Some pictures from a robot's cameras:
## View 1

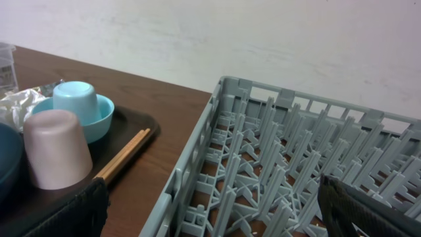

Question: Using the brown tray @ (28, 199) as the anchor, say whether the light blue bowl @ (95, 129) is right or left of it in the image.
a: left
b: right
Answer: b: right

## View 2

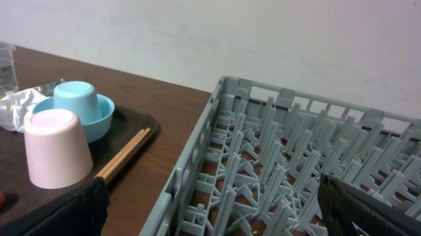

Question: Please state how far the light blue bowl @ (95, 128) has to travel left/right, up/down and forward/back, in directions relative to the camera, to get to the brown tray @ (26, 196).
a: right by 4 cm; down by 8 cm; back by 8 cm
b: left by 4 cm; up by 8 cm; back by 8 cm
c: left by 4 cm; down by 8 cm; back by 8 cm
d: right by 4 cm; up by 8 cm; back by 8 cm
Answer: c: left by 4 cm; down by 8 cm; back by 8 cm

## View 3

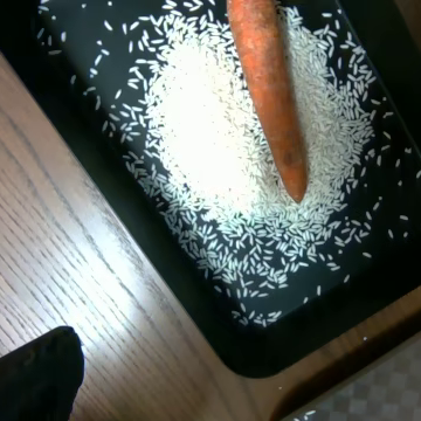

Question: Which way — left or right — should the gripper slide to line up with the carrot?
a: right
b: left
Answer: a: right

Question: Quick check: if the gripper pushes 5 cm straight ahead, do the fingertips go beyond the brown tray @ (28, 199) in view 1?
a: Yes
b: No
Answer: b: No

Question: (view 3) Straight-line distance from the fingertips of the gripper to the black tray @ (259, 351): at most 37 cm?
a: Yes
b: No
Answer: a: Yes

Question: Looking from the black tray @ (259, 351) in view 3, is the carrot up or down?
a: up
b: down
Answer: a: up

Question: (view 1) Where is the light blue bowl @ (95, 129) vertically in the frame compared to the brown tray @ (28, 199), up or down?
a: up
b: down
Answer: a: up

